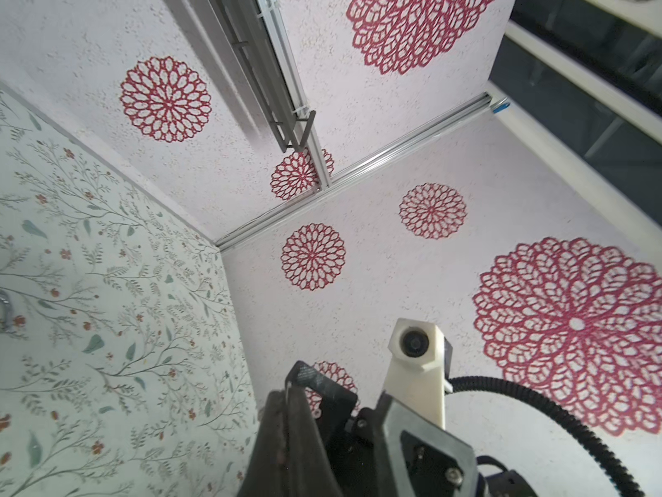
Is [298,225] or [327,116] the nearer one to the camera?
[327,116]

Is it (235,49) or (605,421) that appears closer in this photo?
(235,49)

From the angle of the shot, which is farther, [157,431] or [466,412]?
[466,412]

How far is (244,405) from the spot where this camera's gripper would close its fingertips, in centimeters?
64.4

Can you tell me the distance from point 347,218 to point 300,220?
155mm

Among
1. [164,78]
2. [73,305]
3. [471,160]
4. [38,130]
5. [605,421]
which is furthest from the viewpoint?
[471,160]

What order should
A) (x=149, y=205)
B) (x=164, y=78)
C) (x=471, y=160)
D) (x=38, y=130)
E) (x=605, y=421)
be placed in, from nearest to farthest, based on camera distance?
1. (x=38, y=130)
2. (x=164, y=78)
3. (x=149, y=205)
4. (x=605, y=421)
5. (x=471, y=160)

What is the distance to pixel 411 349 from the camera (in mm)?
232

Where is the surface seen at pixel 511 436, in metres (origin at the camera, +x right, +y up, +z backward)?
(0.364, -0.362, -0.645)

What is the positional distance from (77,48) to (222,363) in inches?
24.49

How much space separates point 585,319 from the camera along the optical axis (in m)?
0.687

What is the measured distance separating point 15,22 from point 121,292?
15.76 inches

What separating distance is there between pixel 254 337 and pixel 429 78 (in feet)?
2.639

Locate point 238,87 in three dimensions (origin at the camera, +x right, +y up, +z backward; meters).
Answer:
(-0.196, 0.315, -0.553)

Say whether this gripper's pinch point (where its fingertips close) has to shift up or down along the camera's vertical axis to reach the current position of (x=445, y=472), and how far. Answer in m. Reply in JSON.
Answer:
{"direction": "down", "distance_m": 0.060}

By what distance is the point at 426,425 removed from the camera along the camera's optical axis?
15.1 centimetres

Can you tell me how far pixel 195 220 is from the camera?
0.795m

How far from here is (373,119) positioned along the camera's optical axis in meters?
0.768

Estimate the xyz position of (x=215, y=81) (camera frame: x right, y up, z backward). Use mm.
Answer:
(-233, 313, -524)

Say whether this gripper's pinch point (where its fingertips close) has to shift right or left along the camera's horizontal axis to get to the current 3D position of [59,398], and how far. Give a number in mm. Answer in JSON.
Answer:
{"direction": "left", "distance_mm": 283}

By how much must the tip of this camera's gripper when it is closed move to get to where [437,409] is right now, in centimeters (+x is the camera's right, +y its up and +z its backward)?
(8.8, -5.4, -11.4)

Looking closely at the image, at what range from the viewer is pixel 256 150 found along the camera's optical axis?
0.700 m

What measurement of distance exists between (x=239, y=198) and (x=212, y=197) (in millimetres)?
79

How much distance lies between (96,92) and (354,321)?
74.2 centimetres

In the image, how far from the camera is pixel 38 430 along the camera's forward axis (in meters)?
0.234

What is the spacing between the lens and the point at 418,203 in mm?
841

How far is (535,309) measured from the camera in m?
0.709
